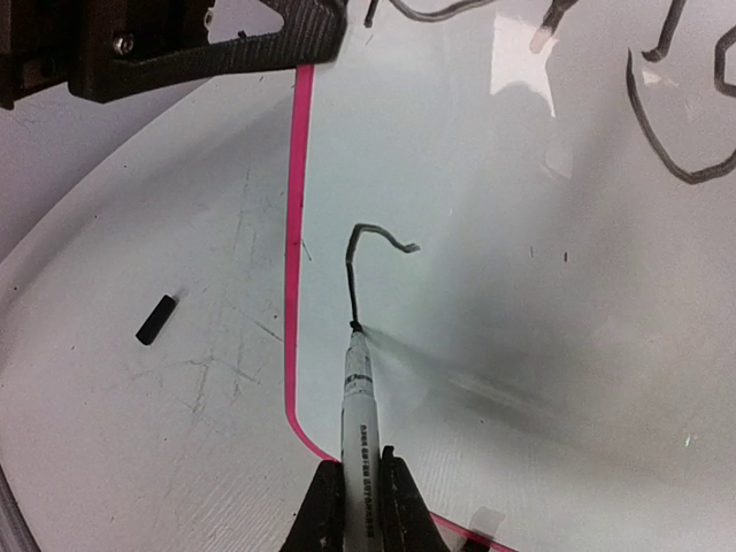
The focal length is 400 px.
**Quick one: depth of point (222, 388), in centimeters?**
Its depth is about 24.8 centimeters.

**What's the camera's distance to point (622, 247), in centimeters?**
It's 8.1 centimeters away.

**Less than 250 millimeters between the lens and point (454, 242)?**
Yes.

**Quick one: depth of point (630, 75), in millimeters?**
64 millimeters, roughly.

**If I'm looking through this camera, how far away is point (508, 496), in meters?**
Maybe 0.137 meters.

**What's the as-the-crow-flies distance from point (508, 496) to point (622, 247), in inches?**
About 4.4 inches, straight-line.

